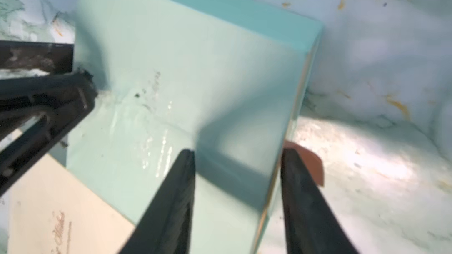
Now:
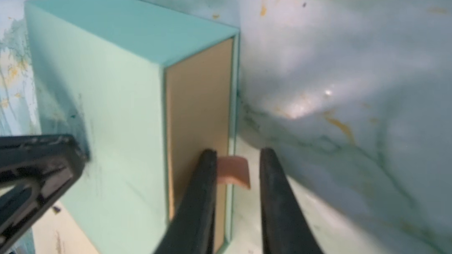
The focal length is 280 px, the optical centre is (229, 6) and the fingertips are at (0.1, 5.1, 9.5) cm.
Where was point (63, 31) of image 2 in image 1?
[142, 4]
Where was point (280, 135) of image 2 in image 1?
[337, 114]
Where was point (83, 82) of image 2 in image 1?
[165, 59]
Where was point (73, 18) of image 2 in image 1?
out of view
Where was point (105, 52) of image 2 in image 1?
[218, 33]
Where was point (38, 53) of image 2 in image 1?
[79, 22]
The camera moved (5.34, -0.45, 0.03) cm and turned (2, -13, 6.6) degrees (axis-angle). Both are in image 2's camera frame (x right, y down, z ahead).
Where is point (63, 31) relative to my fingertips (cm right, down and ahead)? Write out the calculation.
In image 1: (142, 4)
Lens distortion: small
With the camera's turn undone = (142, 4) rotated by (-2, 13, -6.6) degrees = (209, 20)
Parallax in x = 209 - 63 = 146 px
Pixels from centre = 209 - 229 = -20 px
Depth = (focal length * move right - pixels from centre * move ahead) / parallax = (280 * 5.34 - (-20) * 0.03) / 146 = (1495.2 - (-0.6)) / 146 = 1495.8 / 146 = 10.2 cm
Right of the camera = (x - centre x) * depth / focal length = (63 - 229) * 10.2 / 280 = -6.0 cm
Down from the camera = (y - centre y) * depth / focal length = (31 - 6) * 10.2 / 280 = 0.9 cm
From the fingertips = (right, down, depth) - fingertips = (-6.0, 0.9, 10.2) - (0.1, 5.1, 9.5) = (-6.1, -4.2, 0.7) cm
Would the fingertips close on that exact spot? no
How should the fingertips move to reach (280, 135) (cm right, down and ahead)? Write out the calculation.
In image 1: (337, 114)
Lens distortion: small
With the camera's turn undone = (337, 114) rotated by (-2, 13, -6.6) degrees = (436, 122)
Parallax in x = 436 - 280 = 156 px
Pixels from centre = 436 - 229 = 207 px
Depth = (focal length * move right - pixels from centre * move ahead) / parallax = (280 * 5.34 - 207 * 0.03) / 156 = (1495.2 - 6.21) / 156 = 1488.99 / 156 = 9.5 cm
Right of the camera ~ 1.7 cm
Down from the camera ~ 4.1 cm
From the fingertips = (right, down, depth) - fingertips = (1.7, 4.1, 9.5) - (0.1, 5.1, 9.5) = (1.6, -1.0, 0.0) cm
Would the fingertips close on that exact spot? yes
